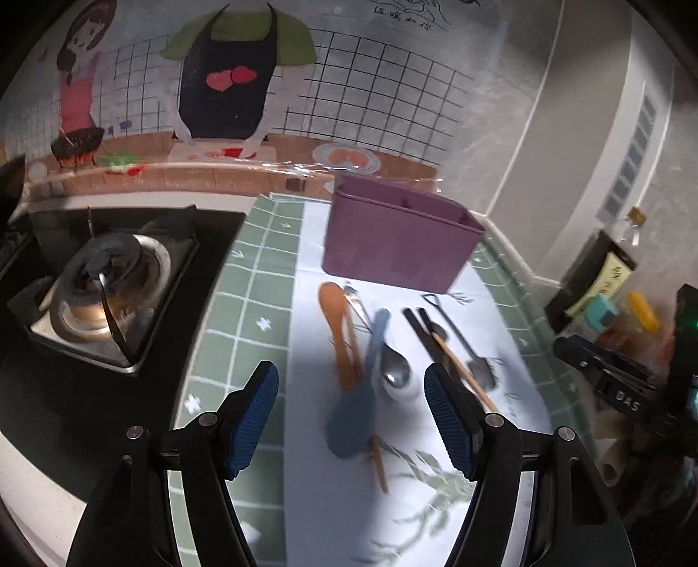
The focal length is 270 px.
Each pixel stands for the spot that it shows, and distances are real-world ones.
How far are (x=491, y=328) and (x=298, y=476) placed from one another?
0.302 metres

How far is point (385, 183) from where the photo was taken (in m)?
0.326

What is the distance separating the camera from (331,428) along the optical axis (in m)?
0.194

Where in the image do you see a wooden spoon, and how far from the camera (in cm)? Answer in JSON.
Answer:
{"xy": [338, 325], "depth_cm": 27.3}

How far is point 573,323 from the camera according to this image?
316mm

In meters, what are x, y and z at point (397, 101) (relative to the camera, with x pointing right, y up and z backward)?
(0.077, 0.314, -0.347)

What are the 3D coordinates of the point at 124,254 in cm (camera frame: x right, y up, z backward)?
(-25.2, 4.5, -21.8)

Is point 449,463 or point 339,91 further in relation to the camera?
point 339,91

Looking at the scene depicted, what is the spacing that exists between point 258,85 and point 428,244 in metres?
0.358

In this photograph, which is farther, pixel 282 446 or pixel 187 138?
pixel 187 138

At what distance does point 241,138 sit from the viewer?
36.9 centimetres

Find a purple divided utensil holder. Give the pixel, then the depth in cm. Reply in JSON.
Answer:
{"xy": [399, 244], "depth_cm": 29.8}

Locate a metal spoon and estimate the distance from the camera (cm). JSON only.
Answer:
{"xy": [395, 371], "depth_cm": 25.0}

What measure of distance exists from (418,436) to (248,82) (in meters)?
0.516

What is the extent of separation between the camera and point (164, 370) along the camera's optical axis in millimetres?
183

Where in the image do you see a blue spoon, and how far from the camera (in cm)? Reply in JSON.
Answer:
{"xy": [356, 414], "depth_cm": 19.6}

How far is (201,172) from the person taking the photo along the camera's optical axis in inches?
15.23

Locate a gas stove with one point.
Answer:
(104,292)

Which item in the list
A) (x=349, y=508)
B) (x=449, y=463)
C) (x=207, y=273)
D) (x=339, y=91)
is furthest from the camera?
(x=339, y=91)

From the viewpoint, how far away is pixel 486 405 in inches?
9.31

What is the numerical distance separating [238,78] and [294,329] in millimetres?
397

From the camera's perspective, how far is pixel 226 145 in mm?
372
